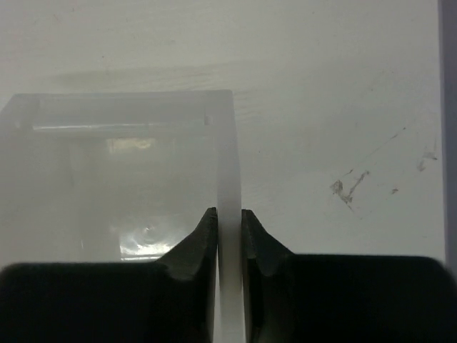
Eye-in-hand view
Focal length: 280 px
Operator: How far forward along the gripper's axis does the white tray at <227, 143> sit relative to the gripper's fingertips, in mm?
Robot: approx. 64 mm
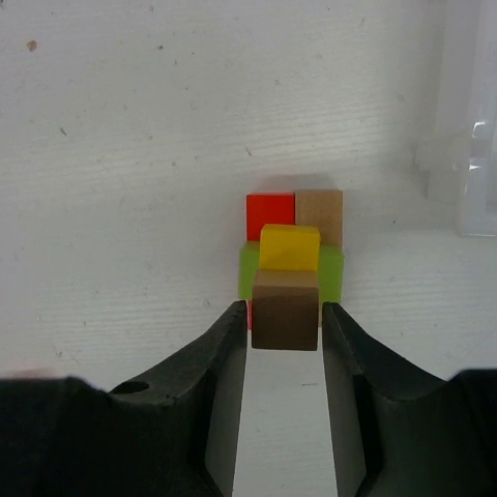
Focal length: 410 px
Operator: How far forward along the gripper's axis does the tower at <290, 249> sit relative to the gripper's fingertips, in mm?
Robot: approx. 28 mm
